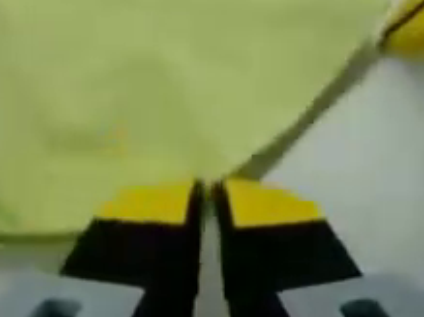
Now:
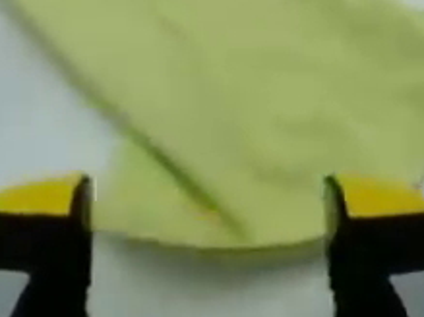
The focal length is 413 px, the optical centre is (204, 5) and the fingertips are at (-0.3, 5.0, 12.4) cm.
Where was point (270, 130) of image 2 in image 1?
[74, 87]
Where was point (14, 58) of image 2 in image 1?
out of view
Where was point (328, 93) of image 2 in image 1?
[160, 33]
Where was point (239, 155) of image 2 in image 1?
[29, 122]
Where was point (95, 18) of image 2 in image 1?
out of view
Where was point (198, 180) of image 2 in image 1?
out of view
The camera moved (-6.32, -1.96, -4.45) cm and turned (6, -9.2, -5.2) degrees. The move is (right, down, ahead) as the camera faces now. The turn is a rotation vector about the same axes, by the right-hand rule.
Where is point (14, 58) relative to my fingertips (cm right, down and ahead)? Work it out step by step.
In image 1: out of view, so can't triangulate
Depth by eye ≈ 20.2 cm
Right of the camera ≈ -10.2 cm
Down from the camera ≈ 2.9 cm
From the fingertips = (right, down, depth) − fingertips = (-10.2, 2.9, 20.2) − (-0.3, 5.0, 12.4) = (-9.9, -2.1, 7.8) cm
Is that point where the fingertips would close? no
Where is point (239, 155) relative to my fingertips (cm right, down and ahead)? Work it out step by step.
In image 1: (29, 122)
Lens distortion: too large to triangulate
Depth by eye ≈ 18.3 cm
Right of the camera ≈ 1.6 cm
Down from the camera ≈ 7.0 cm
From the fingertips = (right, down, depth) − fingertips = (1.6, 7.0, 18.3) − (-0.3, 5.0, 12.4) = (1.9, 2.0, 5.9) cm
Is that point where the fingertips would close? no
